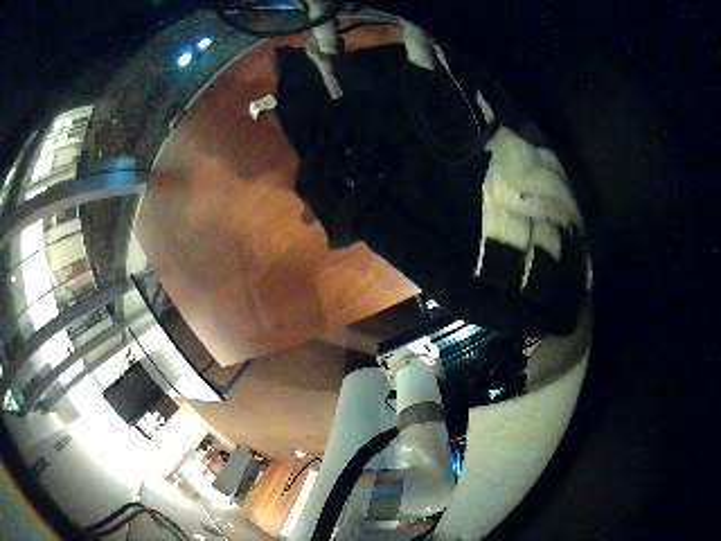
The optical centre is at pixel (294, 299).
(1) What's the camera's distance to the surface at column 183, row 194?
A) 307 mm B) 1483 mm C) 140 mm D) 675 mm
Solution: A
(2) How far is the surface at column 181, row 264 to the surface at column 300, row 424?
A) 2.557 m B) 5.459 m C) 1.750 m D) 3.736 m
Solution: A
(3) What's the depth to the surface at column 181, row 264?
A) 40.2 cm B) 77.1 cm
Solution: A
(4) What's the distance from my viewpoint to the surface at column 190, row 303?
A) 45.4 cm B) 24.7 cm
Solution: A
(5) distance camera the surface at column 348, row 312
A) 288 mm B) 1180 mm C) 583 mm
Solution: A
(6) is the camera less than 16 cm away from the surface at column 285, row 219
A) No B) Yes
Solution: A
